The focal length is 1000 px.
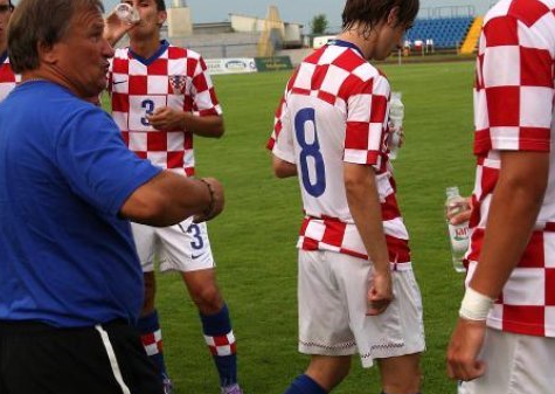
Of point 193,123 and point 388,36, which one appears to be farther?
point 193,123

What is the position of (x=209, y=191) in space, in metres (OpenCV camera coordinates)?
(-0.20, -0.02, 2.88)

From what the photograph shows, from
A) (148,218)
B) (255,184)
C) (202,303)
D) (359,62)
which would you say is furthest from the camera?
(255,184)

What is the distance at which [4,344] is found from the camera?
285 cm

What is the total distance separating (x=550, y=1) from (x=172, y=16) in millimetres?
68712

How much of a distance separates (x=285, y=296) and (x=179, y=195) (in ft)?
17.2

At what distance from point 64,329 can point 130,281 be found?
26 cm

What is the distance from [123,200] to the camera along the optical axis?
104 inches

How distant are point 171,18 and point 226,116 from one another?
158 ft

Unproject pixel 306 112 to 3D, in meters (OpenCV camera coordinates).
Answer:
(0.12, -0.35, 4.15)

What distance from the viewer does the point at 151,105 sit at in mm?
6051

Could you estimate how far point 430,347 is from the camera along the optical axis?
6.34 m

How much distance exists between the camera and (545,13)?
2.67m

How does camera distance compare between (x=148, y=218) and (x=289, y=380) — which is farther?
(x=289, y=380)

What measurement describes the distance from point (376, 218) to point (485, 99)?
4.24ft

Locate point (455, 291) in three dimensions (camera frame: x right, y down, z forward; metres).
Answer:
(1.33, 0.71, 7.60)

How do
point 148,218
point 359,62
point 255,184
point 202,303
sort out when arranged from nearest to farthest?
1. point 148,218
2. point 359,62
3. point 202,303
4. point 255,184

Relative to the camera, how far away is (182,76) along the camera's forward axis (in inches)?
240

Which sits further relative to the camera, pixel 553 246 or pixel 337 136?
pixel 337 136

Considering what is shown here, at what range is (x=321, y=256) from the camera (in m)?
4.22

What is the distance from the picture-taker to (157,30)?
6050 mm

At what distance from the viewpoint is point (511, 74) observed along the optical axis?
8.77 feet

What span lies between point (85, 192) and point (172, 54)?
3.51 meters
